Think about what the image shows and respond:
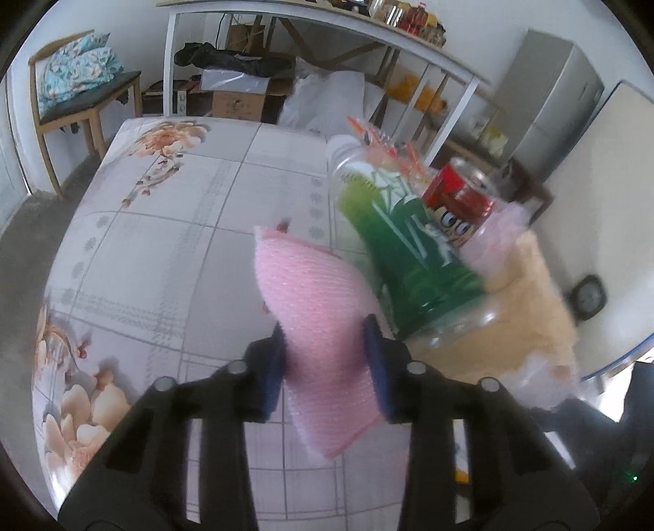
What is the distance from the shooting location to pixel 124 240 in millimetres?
161

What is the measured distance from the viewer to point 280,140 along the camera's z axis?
0.320 meters

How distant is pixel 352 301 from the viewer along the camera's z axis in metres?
0.119

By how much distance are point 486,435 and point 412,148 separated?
400mm

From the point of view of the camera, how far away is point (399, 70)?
158.9 centimetres

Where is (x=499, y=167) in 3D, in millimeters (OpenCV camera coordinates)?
(884, -478, 1011)

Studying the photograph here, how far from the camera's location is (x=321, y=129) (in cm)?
127.4

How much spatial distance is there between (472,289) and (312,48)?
2.057 metres

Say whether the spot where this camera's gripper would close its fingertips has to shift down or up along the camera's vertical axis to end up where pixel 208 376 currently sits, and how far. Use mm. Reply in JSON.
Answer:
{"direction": "down", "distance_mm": 39}

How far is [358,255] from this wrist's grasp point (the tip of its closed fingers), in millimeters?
116

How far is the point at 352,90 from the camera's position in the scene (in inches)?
46.29

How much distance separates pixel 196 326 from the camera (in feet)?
0.490

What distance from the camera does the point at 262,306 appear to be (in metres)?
0.175

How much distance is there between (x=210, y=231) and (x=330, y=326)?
0.477 feet

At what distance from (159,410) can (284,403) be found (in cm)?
10.2

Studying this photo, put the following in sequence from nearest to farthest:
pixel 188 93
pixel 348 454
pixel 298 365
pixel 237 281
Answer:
pixel 298 365 → pixel 348 454 → pixel 237 281 → pixel 188 93

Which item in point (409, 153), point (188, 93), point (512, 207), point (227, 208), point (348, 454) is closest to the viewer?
point (348, 454)

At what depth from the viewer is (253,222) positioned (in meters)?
0.219

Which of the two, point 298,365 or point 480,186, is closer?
point 298,365

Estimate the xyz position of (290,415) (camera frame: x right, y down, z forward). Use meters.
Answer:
(-0.024, 0.098, 0.134)

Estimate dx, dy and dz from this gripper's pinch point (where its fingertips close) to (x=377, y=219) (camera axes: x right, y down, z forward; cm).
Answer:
(3.6, -6.4, 4.8)

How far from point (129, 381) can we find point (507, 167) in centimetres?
199.1

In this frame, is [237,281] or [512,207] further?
[512,207]

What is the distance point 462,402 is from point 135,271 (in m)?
0.215

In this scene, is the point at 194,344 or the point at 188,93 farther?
the point at 188,93

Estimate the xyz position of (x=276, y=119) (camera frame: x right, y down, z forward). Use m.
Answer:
(-0.275, -0.744, 1.162)

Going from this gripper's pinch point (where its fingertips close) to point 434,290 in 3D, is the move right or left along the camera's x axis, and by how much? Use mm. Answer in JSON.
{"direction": "right", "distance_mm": 64}
